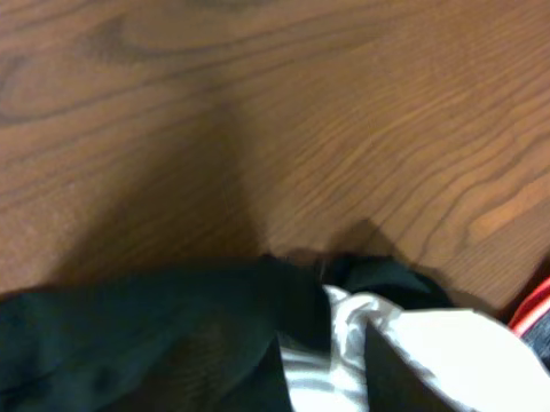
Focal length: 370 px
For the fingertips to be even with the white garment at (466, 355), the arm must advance 4.8 inches.
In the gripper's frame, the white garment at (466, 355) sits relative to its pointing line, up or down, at 5.3 inches down.
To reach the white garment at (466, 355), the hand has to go right.
